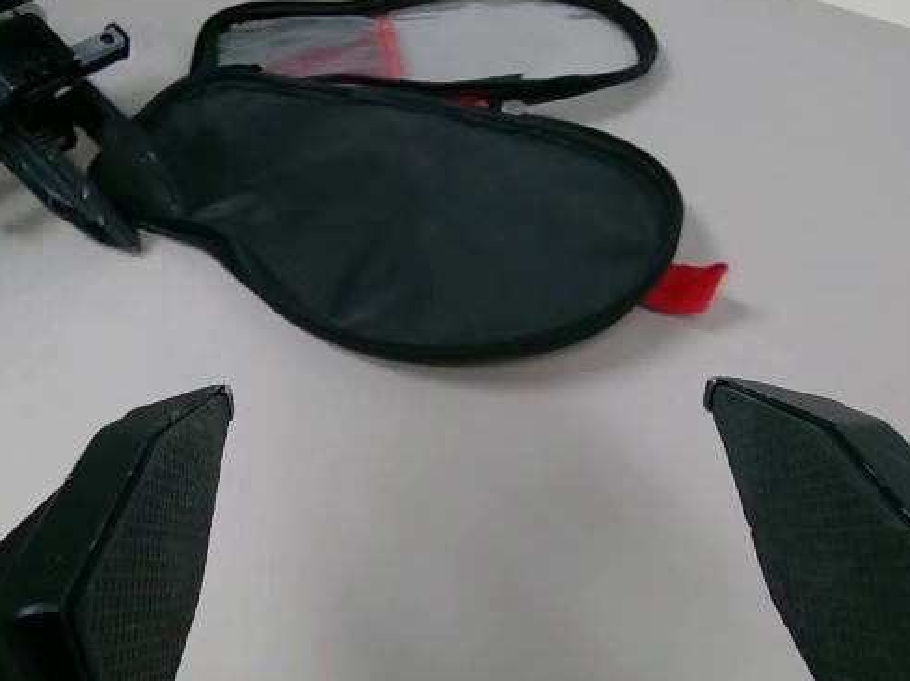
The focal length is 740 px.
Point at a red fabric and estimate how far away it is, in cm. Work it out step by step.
Position in the image: (687, 289)
Endpoints: (685, 265), (685, 313)
Size in pixels = 313 − 265 = 48 px
Real size ≈ 1.8 cm
Depth = focal length × real size ÷ size in pixels = 740 × 1.8 ÷ 48 = 27.8 cm
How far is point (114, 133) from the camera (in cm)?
33.1
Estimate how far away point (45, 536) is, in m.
0.065
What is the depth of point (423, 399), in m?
0.255
